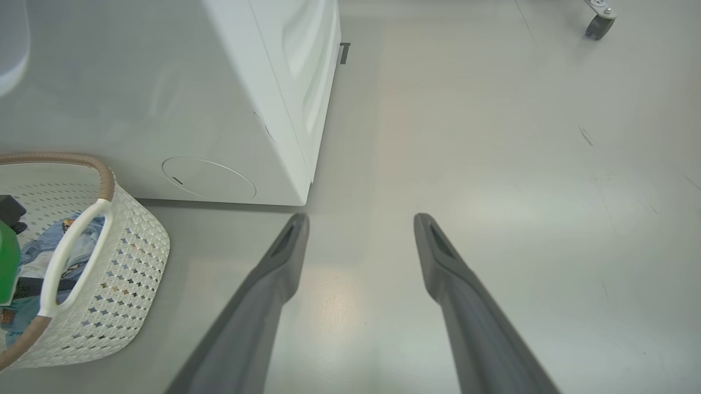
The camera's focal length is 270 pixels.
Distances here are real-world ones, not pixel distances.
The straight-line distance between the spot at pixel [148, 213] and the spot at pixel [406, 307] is 350 millimeters.
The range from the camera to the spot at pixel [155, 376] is 303 millimeters.
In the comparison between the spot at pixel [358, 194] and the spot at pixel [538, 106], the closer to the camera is the spot at pixel [358, 194].
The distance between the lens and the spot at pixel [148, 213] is 340 millimeters.
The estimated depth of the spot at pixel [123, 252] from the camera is 286 millimeters.
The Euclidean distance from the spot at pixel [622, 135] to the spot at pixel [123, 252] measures 773 millimeters.
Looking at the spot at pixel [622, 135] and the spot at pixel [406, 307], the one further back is the spot at pixel [622, 135].
